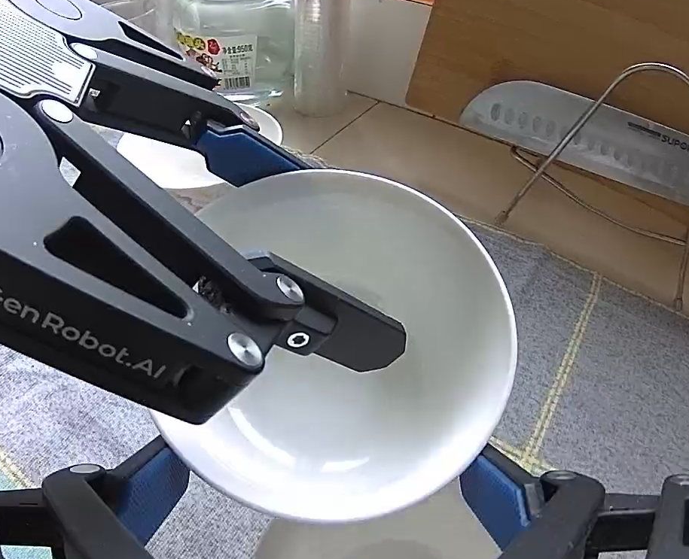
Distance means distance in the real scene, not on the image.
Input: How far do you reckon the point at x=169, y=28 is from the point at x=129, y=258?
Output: 46.2 cm
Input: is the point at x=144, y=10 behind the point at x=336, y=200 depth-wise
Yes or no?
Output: Yes
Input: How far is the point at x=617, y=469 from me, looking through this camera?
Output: 25.5 cm
